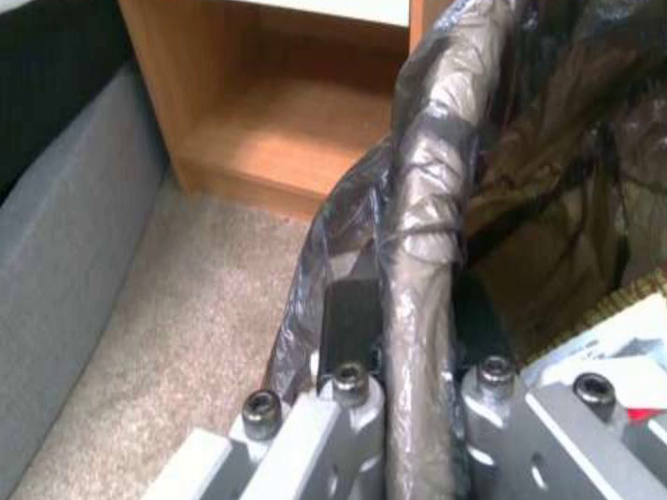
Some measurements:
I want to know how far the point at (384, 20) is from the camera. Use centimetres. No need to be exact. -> 44
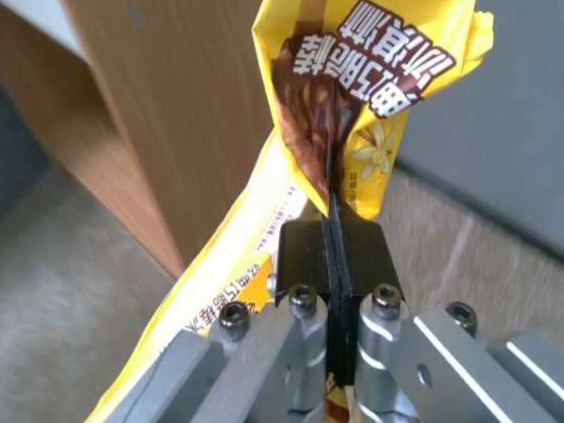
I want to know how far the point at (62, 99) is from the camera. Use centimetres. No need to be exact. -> 53
